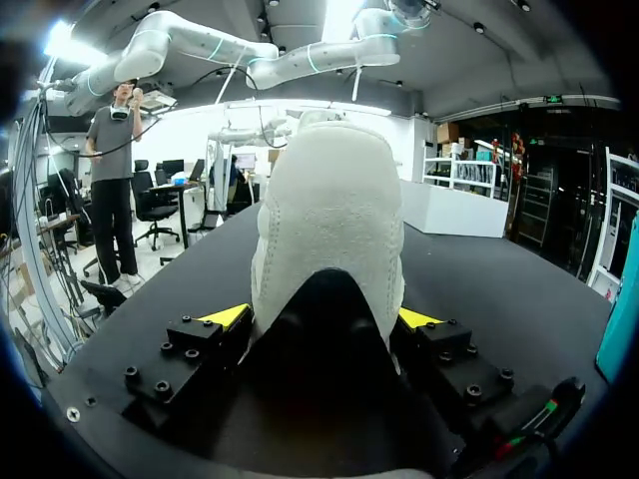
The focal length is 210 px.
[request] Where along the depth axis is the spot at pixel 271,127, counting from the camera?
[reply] 139 cm
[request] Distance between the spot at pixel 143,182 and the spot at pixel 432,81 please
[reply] 558 cm
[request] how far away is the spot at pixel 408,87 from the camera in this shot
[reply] 384 cm
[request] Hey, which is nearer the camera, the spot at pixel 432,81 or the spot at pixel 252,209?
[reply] the spot at pixel 252,209
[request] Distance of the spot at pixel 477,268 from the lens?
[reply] 24 cm
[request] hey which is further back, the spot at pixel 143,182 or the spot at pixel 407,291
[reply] the spot at pixel 143,182
